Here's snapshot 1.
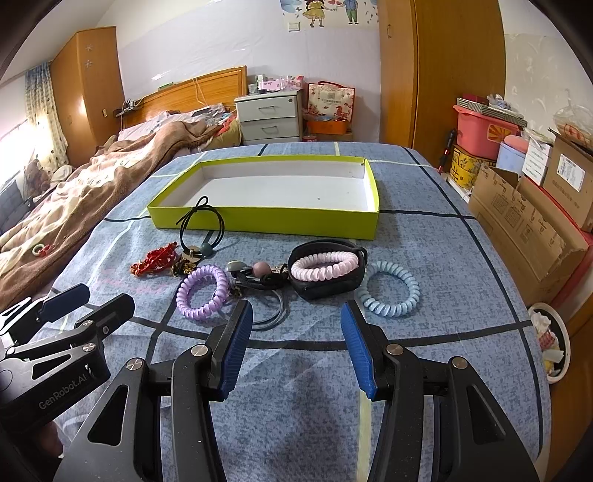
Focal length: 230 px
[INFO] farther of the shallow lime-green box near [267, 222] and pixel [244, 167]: pixel [244, 167]
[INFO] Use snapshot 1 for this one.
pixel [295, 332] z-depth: 15cm
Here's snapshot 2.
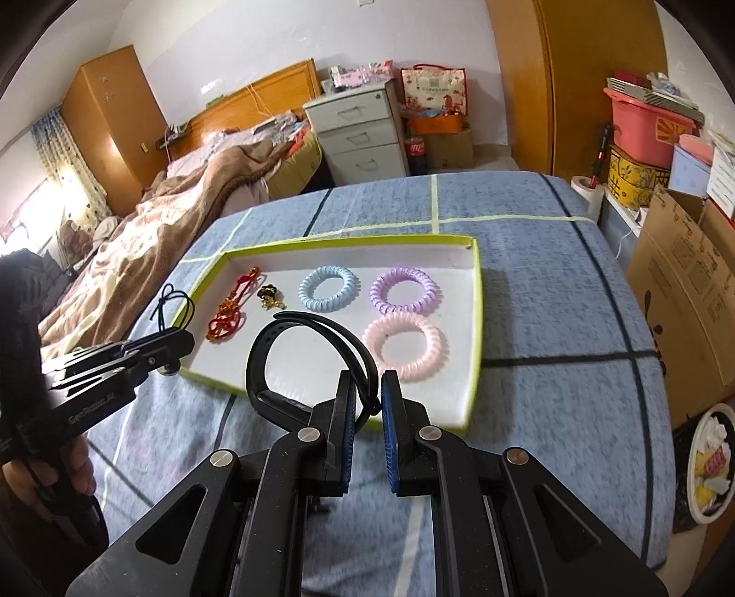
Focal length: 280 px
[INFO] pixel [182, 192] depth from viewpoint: 119cm
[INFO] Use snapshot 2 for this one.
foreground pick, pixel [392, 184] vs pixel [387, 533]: pixel [387, 533]
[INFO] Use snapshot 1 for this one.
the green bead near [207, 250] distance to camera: 21cm
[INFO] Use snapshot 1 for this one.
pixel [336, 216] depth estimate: 21cm
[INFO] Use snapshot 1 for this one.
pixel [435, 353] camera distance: 13cm
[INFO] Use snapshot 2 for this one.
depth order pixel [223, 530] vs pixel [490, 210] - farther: pixel [490, 210]
